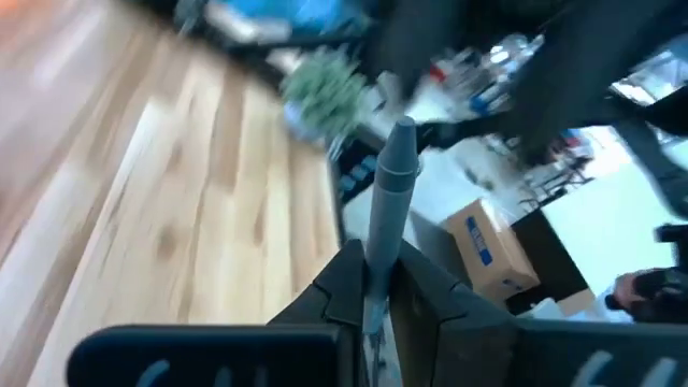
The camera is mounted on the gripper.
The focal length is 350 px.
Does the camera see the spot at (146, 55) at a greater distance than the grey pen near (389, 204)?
Yes.
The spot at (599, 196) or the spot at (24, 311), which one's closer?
spot at (24, 311)
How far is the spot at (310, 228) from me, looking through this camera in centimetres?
53.2
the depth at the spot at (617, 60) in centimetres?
9.9
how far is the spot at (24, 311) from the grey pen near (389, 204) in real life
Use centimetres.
31.2
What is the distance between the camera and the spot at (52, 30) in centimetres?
40.9
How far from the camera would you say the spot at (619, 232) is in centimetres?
291.7
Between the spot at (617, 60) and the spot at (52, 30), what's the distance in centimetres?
55.0
